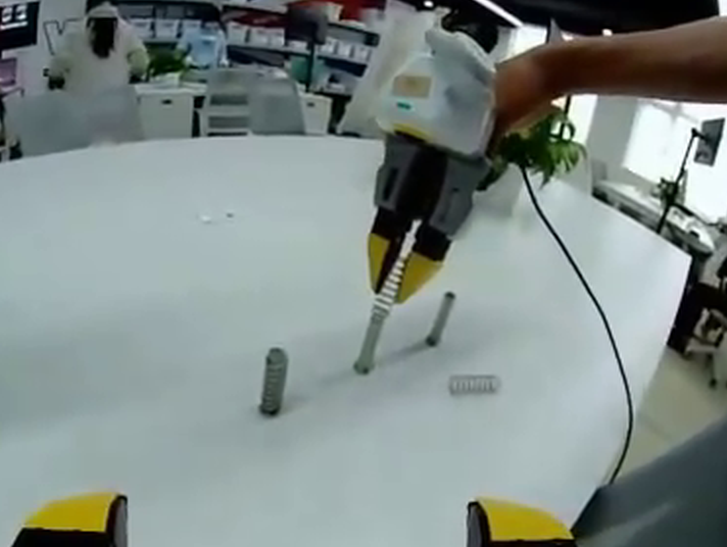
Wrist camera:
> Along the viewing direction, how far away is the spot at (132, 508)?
Approximately 193 mm
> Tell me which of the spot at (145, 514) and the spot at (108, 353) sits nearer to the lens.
The spot at (145, 514)
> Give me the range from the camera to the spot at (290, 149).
Approximately 1113 mm
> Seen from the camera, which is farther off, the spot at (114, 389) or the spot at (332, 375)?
The spot at (332, 375)
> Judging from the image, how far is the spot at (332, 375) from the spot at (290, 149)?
Approximately 895 mm
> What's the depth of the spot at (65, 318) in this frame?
Approximately 324 mm
